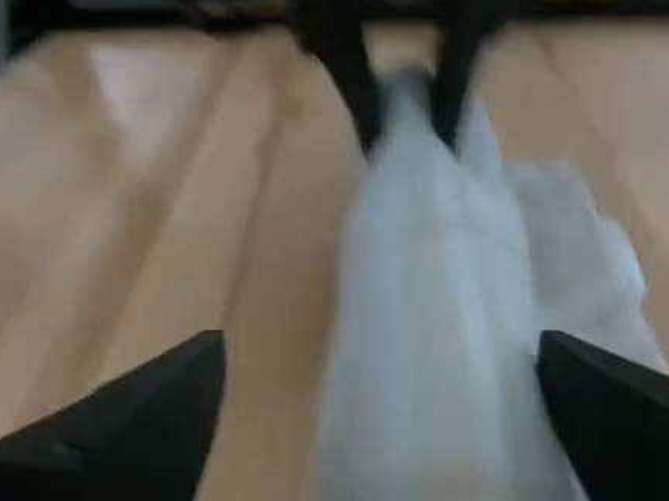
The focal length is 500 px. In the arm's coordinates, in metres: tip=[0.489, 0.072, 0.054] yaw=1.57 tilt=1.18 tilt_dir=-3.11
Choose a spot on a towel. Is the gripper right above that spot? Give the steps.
Towel: at (443, 295)
Spot straight below the gripper: (385, 364)
Gap right in the picture ≈ 0.015 m
Gap up in the picture ≈ 0.017 m
Picture right, in the arm's axes = (cos(yaw), sin(yaw)) = (cos(1.57), sin(1.57)) = (0.001, 1.000)
Picture up, in the arm's axes = (-sin(yaw), cos(yaw)) = (-1.000, 0.001)
Move = gap right × picture right + gap up × picture up = 0.015 × (0.001, 1.000) + 0.017 × (-1.000, 0.001) = (-0.017, 0.015) m
Goal = tip + move = (0.489, 0.072) + (-0.017, 0.015) = (0.472, 0.087) m
Length of the move = √((-0.017)² + 0.015²) = 0.023 m
Lined up (within 0.02 m)? 0.023 ≥ 0.02, so no
